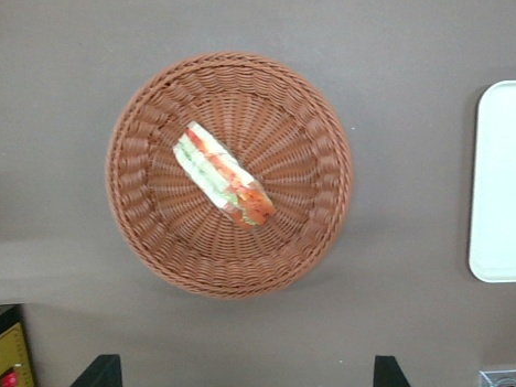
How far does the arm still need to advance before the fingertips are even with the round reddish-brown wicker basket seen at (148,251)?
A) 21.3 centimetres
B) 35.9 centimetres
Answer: B) 35.9 centimetres
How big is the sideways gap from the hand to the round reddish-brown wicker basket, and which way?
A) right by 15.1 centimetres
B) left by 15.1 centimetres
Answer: B) left by 15.1 centimetres
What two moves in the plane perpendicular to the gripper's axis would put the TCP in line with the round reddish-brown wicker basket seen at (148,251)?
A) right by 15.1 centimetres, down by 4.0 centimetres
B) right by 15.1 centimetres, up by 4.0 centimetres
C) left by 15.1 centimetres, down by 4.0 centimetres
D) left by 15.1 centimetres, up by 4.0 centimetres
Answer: C) left by 15.1 centimetres, down by 4.0 centimetres
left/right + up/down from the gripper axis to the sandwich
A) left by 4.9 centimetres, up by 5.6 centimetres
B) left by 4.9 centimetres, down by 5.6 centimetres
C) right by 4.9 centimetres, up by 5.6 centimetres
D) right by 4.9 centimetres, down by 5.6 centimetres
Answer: A) left by 4.9 centimetres, up by 5.6 centimetres
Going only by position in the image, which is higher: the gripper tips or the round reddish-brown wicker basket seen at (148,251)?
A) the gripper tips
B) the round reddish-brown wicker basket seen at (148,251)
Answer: B) the round reddish-brown wicker basket seen at (148,251)
